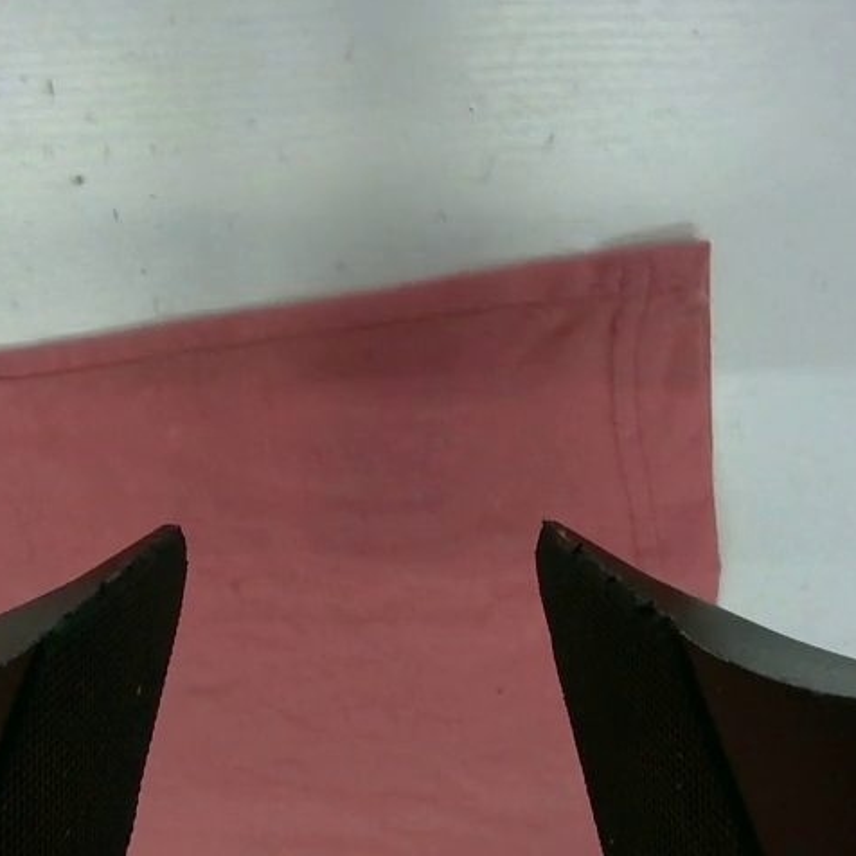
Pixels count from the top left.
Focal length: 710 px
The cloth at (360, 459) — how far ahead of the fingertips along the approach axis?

The cloth at (360, 459): 0.039 meters.

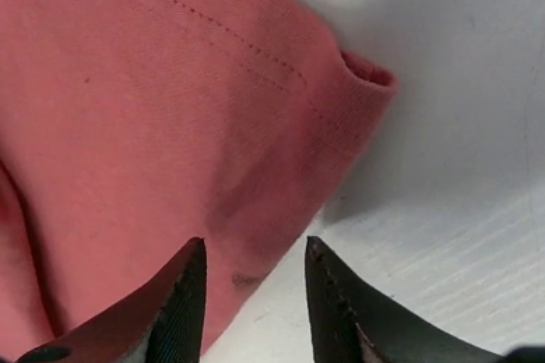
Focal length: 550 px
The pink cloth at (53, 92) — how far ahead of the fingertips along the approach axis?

The pink cloth at (53, 92): 0.032 meters.

